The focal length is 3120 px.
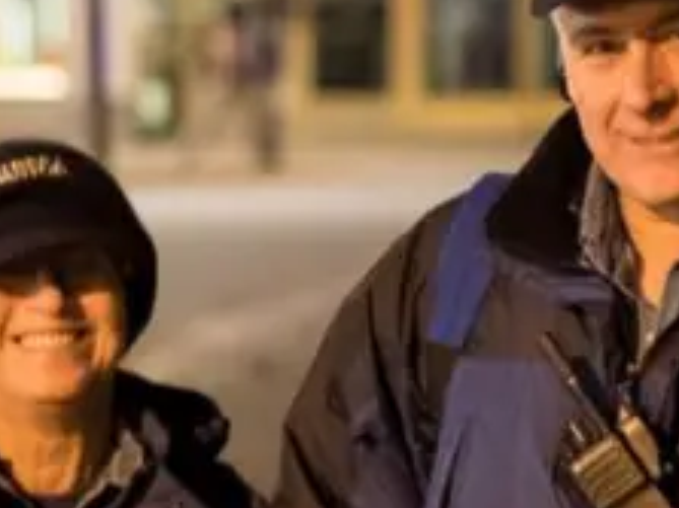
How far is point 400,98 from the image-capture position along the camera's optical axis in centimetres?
3215

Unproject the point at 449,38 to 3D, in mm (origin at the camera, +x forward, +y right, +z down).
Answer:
(32114, 1129, -2226)

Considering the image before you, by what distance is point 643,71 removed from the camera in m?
2.83

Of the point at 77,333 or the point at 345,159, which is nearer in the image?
the point at 77,333

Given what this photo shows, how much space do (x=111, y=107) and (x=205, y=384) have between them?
16.2 meters

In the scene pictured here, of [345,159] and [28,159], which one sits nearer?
[28,159]

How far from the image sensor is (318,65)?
32.3 metres

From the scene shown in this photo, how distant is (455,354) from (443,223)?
0.16 metres

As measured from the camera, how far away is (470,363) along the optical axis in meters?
2.89

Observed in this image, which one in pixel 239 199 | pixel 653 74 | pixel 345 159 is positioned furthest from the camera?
pixel 345 159

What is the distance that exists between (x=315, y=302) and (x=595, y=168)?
14.1 m

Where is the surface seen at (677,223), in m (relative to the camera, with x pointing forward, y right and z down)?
(2.88, 0.31, -0.03)

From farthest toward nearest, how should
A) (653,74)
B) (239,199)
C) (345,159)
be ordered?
1. (345,159)
2. (239,199)
3. (653,74)

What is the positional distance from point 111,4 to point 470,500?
28.2 meters

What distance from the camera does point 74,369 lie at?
317cm

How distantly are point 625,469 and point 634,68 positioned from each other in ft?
1.23

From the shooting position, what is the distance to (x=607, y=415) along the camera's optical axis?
279 cm

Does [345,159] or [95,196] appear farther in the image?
[345,159]

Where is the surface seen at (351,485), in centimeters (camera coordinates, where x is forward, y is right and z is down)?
(296, 1, 22)

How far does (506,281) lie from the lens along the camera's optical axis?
289 cm

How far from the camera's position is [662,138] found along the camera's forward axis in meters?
2.84

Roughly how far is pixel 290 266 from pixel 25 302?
16030 millimetres

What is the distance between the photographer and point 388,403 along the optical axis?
2932mm
